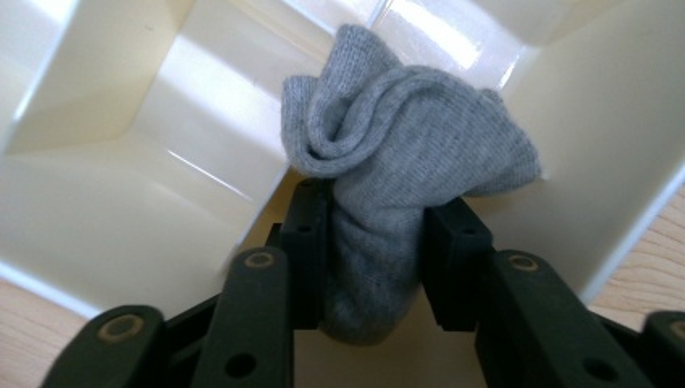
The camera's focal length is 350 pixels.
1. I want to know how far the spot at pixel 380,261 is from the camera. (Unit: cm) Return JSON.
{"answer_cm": 8.6}
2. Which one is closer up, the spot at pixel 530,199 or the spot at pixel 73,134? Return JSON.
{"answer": "spot at pixel 530,199"}
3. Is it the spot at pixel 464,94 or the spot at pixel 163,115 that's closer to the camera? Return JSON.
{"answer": "spot at pixel 464,94"}
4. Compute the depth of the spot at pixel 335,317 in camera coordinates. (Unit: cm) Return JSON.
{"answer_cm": 8.8}
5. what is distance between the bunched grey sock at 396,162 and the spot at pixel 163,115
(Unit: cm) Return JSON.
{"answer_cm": 9.3}
